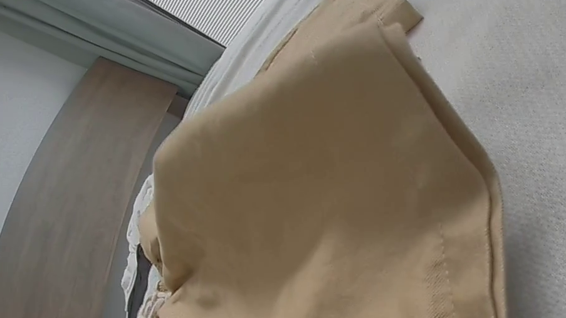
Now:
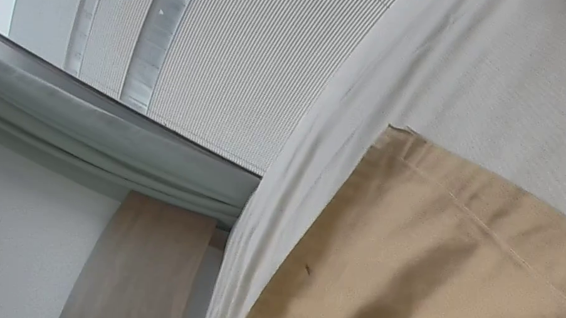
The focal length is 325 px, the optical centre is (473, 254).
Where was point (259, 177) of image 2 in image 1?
[223, 47]
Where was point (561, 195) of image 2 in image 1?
out of view
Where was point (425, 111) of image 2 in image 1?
out of view
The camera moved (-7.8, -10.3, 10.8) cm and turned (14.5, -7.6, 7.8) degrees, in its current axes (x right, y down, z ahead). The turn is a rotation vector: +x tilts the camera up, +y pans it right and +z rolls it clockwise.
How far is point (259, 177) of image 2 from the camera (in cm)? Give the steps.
Same point in image 1: (223, 47)
Lens distortion: too large to triangulate
Estimated depth ≈ 110.2 cm
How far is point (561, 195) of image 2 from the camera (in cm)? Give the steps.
Same point in image 1: out of view, so can't triangulate
Estimated depth ≈ 12.6 cm
